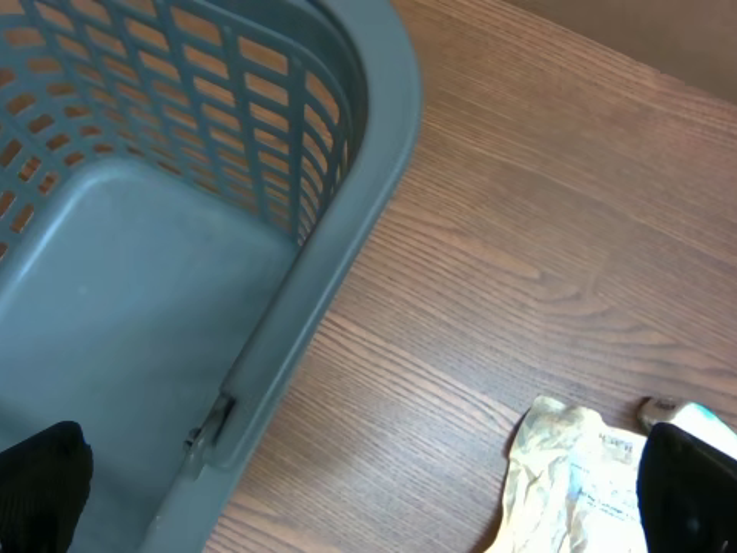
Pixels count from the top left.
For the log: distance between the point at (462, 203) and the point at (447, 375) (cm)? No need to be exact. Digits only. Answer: 16
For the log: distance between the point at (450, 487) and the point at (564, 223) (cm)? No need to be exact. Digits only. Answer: 25
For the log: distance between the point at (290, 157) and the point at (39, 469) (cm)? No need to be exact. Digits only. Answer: 24
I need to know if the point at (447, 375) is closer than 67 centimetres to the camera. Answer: yes
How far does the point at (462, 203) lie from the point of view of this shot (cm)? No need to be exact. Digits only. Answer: 46
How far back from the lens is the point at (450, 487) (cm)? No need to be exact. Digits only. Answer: 40
